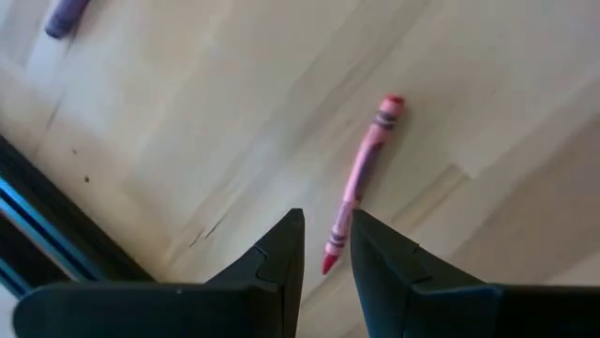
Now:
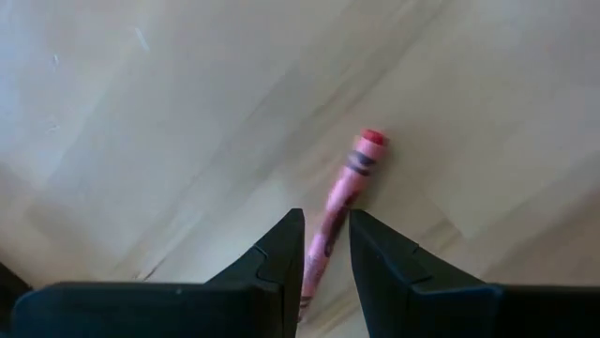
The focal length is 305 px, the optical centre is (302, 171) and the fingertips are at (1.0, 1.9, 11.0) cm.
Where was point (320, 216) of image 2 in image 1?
[353, 164]
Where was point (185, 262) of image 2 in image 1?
[240, 217]
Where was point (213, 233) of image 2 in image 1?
[263, 190]
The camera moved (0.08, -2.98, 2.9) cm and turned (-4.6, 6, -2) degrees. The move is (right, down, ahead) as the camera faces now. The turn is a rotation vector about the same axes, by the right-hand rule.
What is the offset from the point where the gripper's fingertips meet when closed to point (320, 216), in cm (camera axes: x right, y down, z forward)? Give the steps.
Same point in image 1: (353, 164)
Lens distortion: small
Corrected for the turn = (353, 164) rotated by (4.6, -6, 2) degrees = (321, 141)
Parallax in y = 141 - 216 = -75 px
Pixels from centre = 141 - 171 = -30 px
Depth = (focal length * move down - pixels from centre * move ahead) / parallax = (305 * (-2.98) - (-30) * 2.9) / (-75) = (-908.9 - (-87)) / (-75) = -821.9 / (-75) = 11.0 cm
Right of the camera = (x - centre x) * depth / focal length = (320 - 302) * 11.0 / 305 = 0.6 cm
Down from the camera = (y - centre y) * depth / focal length = (216 - 171) * 11.0 / 305 = 1.6 cm
Offset = (right, down, depth) - fingertips = (0.6, 1.6, 11.0) - (1.0, 1.9, 11.0) = (-0.4, -0.3, 0.0) cm
Between the fingers? yes
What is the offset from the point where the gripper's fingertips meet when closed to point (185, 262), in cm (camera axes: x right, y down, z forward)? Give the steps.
Same point in image 1: (240, 217)
Lens distortion: small
Corrected for the turn = (240, 217) rotated by (4.6, -6, 2) degrees = (205, 190)
Parallax in y = 190 - 262 = -72 px
Pixels from centre = 190 - 171 = 19 px
Depth = (focal length * move down - pixels from centre * move ahead) / parallax = (305 * (-2.98) - 19 * 2.9) / (-72) = (-908.9 - 55.1) / (-72) = -964 / (-72) = 13.4 cm
Right of the camera = (x - centre x) * depth / focal length = (185 - 302) * 13.4 / 305 = -5.1 cm
Down from the camera = (y - centre y) * depth / focal length = (262 - 171) * 13.4 / 305 = 4.0 cm
Offset = (right, down, depth) - fingertips = (-5.1, 4.0, 13.4) - (1.0, 1.9, 11.0) = (-6.1, 2.1, 2.4) cm
Between the fingers? no
